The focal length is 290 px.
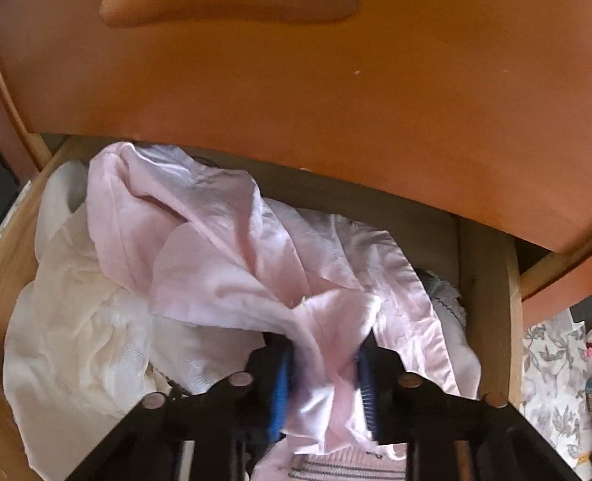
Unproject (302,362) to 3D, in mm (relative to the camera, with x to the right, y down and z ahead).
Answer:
(2, 45, 99)

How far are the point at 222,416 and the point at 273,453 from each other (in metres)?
0.079

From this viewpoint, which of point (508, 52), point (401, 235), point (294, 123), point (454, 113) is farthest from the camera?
point (401, 235)

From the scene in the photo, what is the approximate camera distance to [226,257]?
114 mm

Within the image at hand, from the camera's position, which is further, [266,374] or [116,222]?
[116,222]

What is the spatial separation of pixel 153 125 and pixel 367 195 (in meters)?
0.185

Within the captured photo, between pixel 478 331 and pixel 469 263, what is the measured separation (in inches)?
2.42

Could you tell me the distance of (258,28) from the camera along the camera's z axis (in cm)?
7.1

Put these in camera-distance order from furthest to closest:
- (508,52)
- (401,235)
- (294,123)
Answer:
(401,235)
(294,123)
(508,52)

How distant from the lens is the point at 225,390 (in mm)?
74

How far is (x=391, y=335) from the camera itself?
124 mm

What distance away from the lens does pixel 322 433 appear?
0.308 feet

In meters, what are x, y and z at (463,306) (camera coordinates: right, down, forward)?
(0.126, 0.050, 0.188)

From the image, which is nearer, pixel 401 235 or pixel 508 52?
pixel 508 52

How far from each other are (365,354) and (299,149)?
81 millimetres

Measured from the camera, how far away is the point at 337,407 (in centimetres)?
9.8

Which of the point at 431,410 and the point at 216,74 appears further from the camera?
the point at 216,74

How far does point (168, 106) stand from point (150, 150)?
1.50 inches

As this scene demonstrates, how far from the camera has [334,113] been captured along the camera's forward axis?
0.303ft

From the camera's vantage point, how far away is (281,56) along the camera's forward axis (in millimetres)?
79

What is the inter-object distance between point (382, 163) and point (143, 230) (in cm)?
10.7

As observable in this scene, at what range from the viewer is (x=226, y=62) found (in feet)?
0.277

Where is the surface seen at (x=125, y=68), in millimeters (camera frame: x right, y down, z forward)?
(-74, -73, 91)
